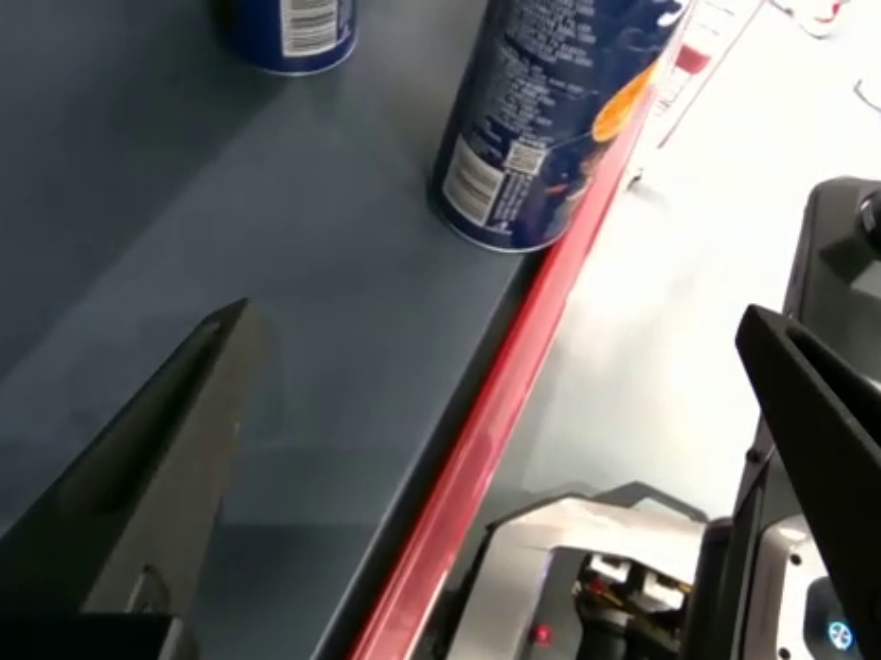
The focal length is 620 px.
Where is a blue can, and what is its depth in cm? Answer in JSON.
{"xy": [567, 54], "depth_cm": 18.2}
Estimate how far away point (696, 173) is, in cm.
163.1
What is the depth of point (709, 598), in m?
0.452
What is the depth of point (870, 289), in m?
0.494
